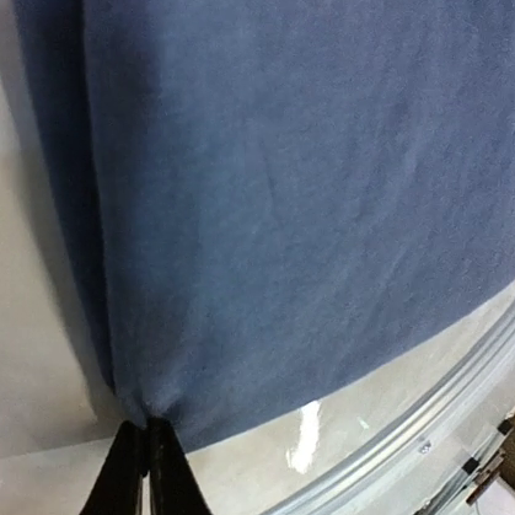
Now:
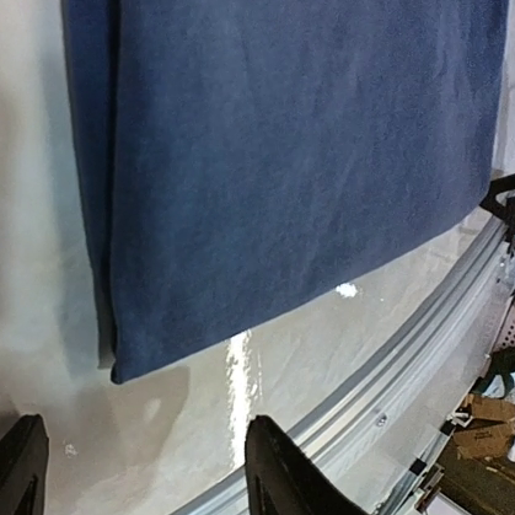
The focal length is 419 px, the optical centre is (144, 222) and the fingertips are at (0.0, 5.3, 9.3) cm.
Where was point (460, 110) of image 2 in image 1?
out of view
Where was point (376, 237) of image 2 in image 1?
[422, 321]
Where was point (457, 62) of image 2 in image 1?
out of view
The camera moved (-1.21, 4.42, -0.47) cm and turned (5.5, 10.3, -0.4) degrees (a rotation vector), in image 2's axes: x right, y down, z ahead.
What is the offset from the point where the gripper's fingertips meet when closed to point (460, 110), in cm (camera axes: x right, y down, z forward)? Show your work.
Match in image 1: out of view, so can't triangulate
Estimated depth ≈ 15.8 cm
Right of the camera ≈ 15.3 cm
Down from the camera ≈ -5.4 cm
Offset = (right, down, depth) - fingertips = (15.3, -5.4, 15.8) - (0.0, 5.3, 9.3) = (15.3, -10.7, 6.5) cm
Would closing now pinch that exact spot? no
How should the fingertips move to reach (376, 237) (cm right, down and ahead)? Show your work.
Match in image 1: (422, 321)
Lens distortion: too large to triangulate
Estimated depth ≈ 14.0 cm
Right of the camera ≈ 8.7 cm
Down from the camera ≈ 0.6 cm
Offset = (right, down, depth) - fingertips = (8.7, 0.6, 14.0) - (0.0, 5.3, 9.3) = (8.7, -4.7, 4.7) cm
Would closing now pinch that exact spot? no
